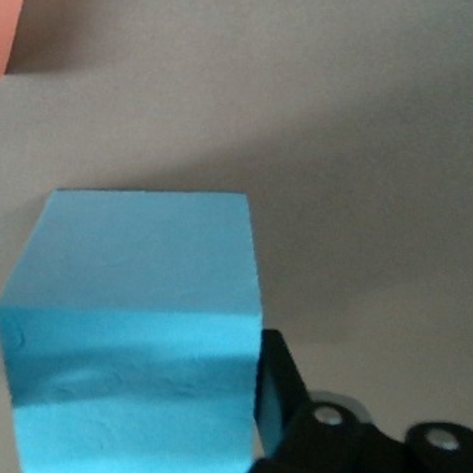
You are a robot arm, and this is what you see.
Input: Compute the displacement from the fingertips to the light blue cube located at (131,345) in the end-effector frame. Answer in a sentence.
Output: The light blue cube located at (131,345) is 5 mm right, 22 mm up and 35 mm back.
